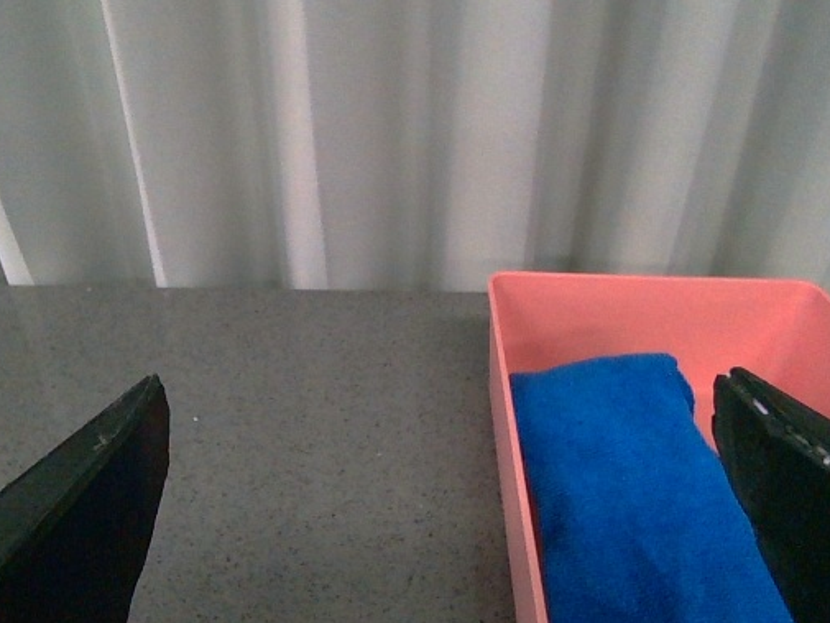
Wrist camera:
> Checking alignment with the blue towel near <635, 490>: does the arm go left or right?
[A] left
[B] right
B
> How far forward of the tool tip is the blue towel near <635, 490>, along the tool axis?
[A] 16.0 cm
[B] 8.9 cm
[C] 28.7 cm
A
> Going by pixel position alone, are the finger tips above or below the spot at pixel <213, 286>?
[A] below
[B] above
A
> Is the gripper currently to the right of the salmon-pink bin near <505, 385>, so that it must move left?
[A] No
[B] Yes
A
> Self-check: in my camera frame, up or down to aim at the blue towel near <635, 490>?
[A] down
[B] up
A
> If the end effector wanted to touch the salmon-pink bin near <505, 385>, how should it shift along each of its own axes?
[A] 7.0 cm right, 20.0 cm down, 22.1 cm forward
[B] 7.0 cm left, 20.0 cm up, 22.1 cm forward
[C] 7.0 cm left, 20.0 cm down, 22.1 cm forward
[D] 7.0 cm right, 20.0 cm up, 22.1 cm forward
A
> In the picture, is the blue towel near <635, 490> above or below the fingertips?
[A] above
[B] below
B
